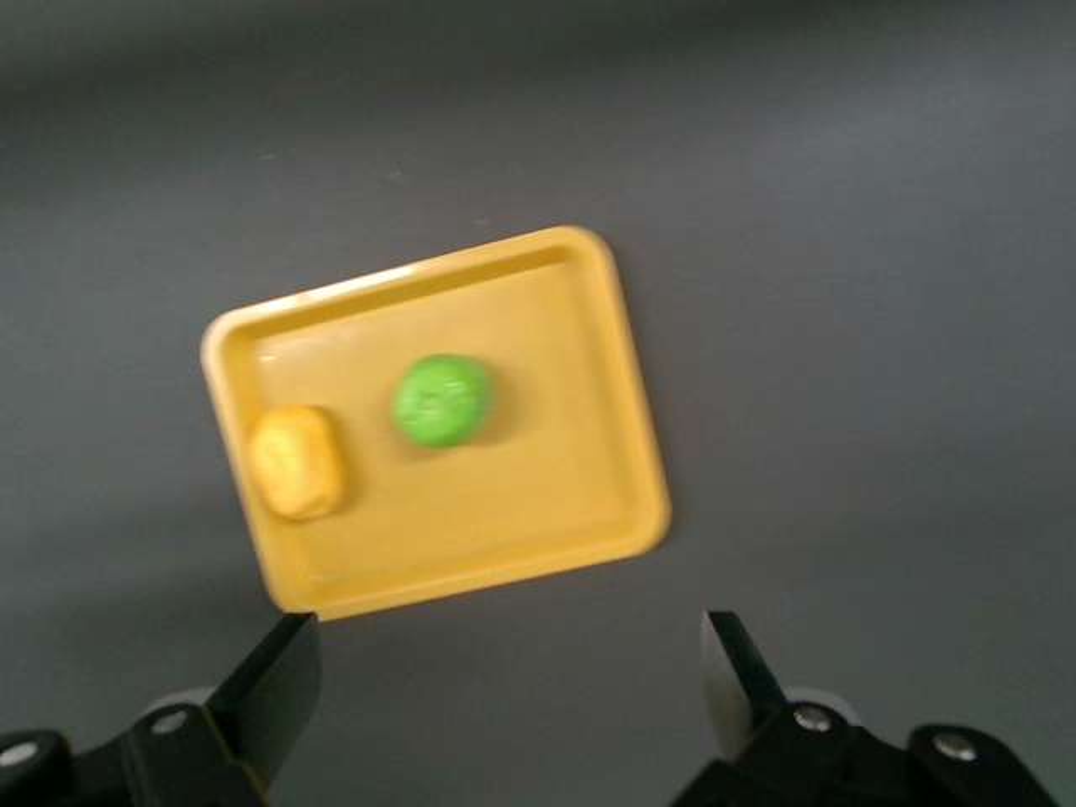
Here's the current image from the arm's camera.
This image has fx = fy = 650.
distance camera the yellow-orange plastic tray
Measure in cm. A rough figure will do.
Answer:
The camera is 54 cm from the yellow-orange plastic tray.
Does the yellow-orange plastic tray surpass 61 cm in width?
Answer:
no
